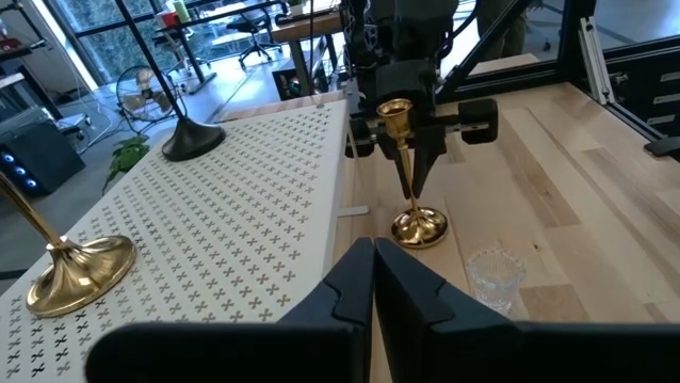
Which one is closer up, the point at column 367, row 175 or the point at column 614, row 202?
=> The point at column 614, row 202, it seems.
Which one is closer up, the point at column 245, row 51 or the point at column 591, row 293?
=> The point at column 591, row 293, it seems.
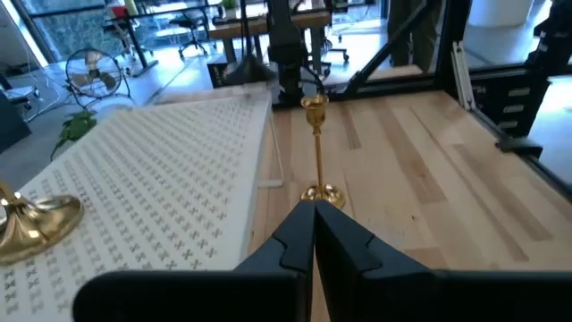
Which one is closer up, the point at column 52, row 73 or the point at column 150, row 87?
=> The point at column 150, row 87, it seems.
Which one is closer up, the point at column 206, row 123 or the point at column 171, row 55?
=> The point at column 206, row 123, it seems.
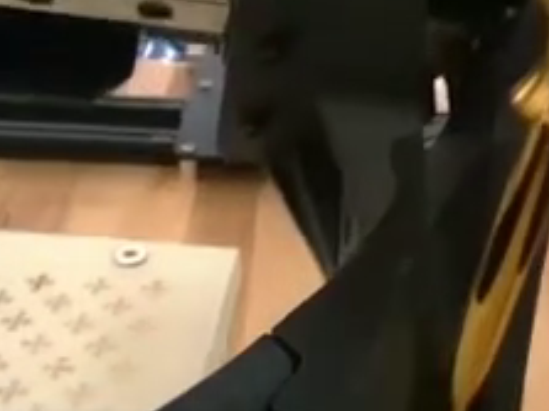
Which one is closer up, the point at column 208, row 193 or the point at column 227, row 1?
=> The point at column 227, row 1, it seems.
Which one is closer up, the point at column 491, row 303 or the point at column 478, row 47?
=> The point at column 491, row 303, it seems.
